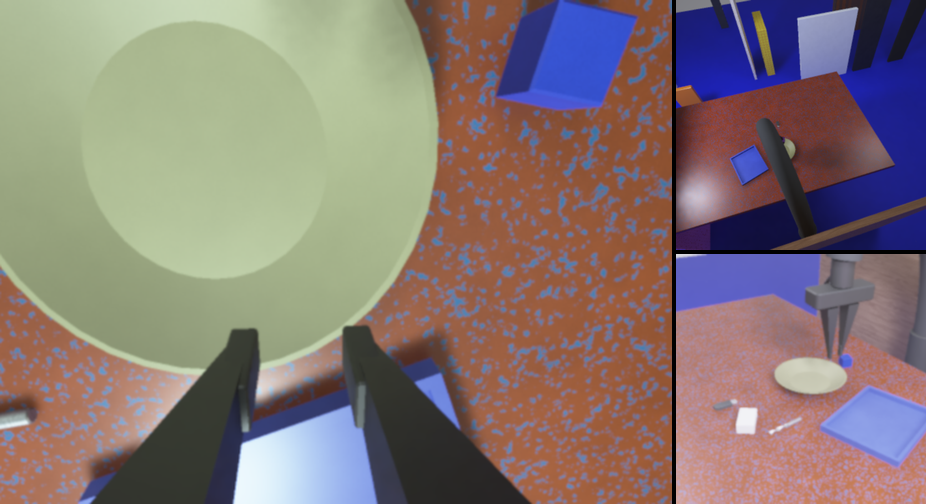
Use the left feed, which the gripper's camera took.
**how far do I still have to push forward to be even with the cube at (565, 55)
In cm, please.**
5.6 centimetres

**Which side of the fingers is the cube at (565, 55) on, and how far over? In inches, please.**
3.3 inches right

